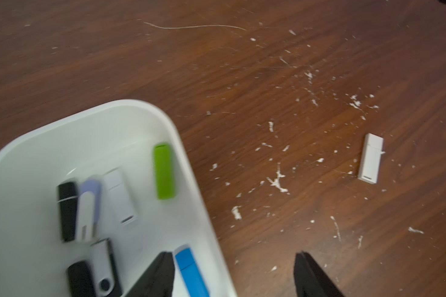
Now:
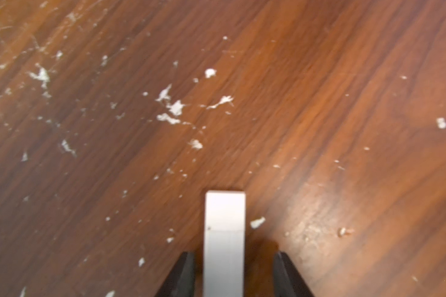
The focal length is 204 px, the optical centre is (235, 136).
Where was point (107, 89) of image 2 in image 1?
[332, 88]
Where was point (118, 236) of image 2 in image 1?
[328, 139]
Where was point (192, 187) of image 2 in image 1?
[359, 132]
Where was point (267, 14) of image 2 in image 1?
[395, 83]
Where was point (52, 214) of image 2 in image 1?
[304, 122]
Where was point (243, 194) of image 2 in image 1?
[382, 138]
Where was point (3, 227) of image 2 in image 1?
[285, 121]
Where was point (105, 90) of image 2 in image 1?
[331, 88]
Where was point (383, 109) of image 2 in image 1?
[434, 131]
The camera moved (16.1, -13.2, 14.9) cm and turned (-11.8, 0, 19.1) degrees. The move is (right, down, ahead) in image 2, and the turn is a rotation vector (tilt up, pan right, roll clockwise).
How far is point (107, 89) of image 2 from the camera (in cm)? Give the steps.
Same point in image 1: (332, 88)
Lens distortion: small
With the camera's turn undone = (332, 88) rotated by (11.8, 0, -19.1) degrees = (311, 8)
Parallax in x = 311 - 107 = 204 px
Pixels from centre = 311 - 235 = 76 px
Depth = (focal length · move right - pixels from centre · move ahead) / parallax = (204 · 16.1 - 76 · 14.9) / 204 = (3284.4 - 1132.4) / 204 = 2152 / 204 = 10.5 cm
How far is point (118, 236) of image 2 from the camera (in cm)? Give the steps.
Same point in image 1: (328, 139)
Lens distortion: small, but non-square pixels can throw off triangulation
Depth by eye ≈ 9.9 cm
